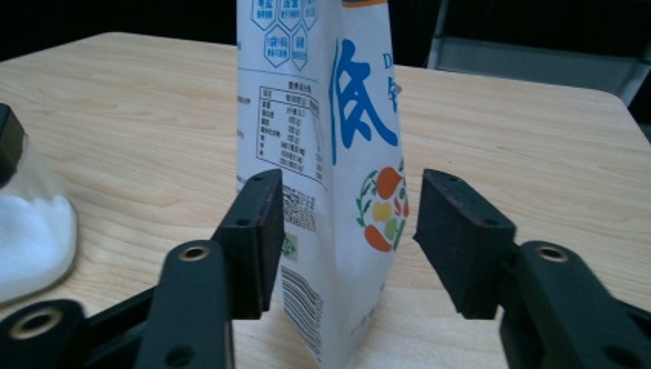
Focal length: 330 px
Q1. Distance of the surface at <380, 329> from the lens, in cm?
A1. Around 16 centimeters.

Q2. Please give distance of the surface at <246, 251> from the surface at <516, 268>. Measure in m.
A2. Close to 0.06 meters.

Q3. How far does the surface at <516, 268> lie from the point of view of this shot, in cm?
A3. The surface at <516, 268> sits about 7 centimeters away.

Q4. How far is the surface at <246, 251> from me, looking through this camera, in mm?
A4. Maybe 74 millimeters.

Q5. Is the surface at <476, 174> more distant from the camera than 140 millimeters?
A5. yes

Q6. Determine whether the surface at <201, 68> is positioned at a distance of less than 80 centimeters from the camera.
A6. yes

